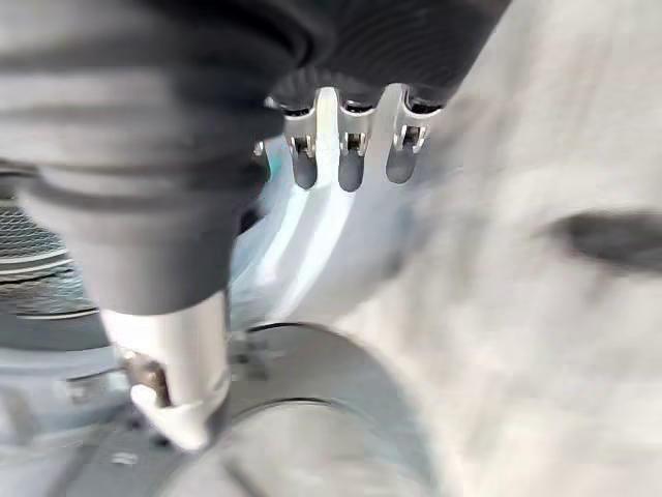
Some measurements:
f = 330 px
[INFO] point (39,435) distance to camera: 24.8 centimetres.
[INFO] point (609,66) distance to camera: 33.9 centimetres.
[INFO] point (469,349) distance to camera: 55.1 centimetres.
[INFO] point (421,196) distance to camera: 51.8 centimetres.
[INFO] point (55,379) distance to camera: 25.2 centimetres.
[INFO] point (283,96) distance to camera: 9.7 centimetres.
